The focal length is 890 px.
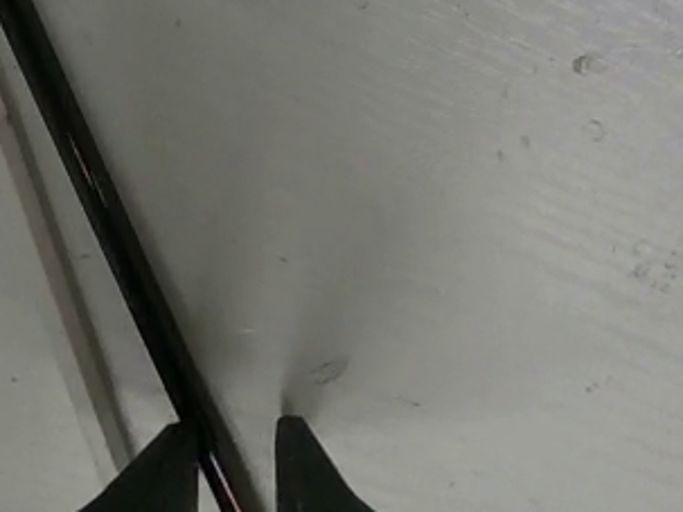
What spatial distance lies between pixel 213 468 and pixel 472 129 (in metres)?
0.075

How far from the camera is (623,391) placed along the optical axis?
0.143 metres

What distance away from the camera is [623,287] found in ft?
0.434

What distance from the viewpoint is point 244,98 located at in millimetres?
116

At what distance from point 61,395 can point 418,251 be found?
65 millimetres

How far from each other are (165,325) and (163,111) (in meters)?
0.035

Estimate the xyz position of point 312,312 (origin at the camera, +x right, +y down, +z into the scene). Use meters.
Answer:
(-0.005, 0.009, 0.135)

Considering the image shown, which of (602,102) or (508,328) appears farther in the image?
(508,328)

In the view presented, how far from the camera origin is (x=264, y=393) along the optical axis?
0.145 m

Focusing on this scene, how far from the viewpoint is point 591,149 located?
0.394ft

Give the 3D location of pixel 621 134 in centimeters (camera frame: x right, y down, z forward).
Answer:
(3.6, -1.5, 11.9)

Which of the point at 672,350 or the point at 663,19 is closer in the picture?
the point at 663,19

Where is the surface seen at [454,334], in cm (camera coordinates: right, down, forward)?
(1.7, 1.2, 13.7)

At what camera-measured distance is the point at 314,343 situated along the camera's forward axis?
0.455ft

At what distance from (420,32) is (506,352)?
0.053 meters

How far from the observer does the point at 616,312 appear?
5.31 inches

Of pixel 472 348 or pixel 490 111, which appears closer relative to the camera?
pixel 490 111

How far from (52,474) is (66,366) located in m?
0.028

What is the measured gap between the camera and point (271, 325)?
0.448 ft

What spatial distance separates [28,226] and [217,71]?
0.037 metres

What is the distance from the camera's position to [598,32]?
0.111 meters
